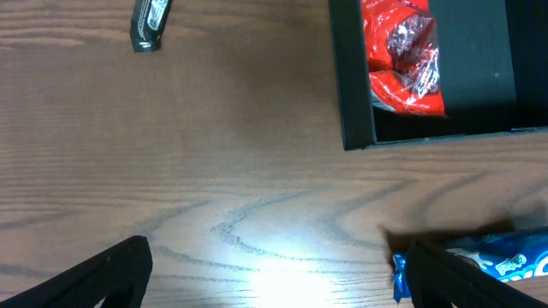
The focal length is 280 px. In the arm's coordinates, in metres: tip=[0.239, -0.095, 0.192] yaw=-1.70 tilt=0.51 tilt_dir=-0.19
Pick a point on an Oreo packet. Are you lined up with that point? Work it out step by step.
Oreo packet: at (151, 26)
Going straight down, the gripper lands at: (268, 196)
Gap right in the picture: about -0.122 m
Gap up in the picture: about 0.174 m
Picture right, in the arm's axes = (cos(yaw), sin(yaw)) = (cos(-1.70), sin(-1.70)) = (-0.129, -0.992)
Picture up, in the arm's axes = (-sin(yaw), cos(yaw)) = (0.992, -0.129)
Move = gap right * picture right + gap up * picture up = -0.122 * (-0.129, -0.992) + 0.174 * (0.992, -0.129) = (0.188, 0.099) m
New position = tip + move = (0.239, -0.095) + (0.188, 0.099) = (0.427, 0.004) m
Length of the move = sqrt(0.188^2 + 0.099^2) = 0.212 m
Lined up (within 0.02 m)? 0.212 >= 0.02, so no
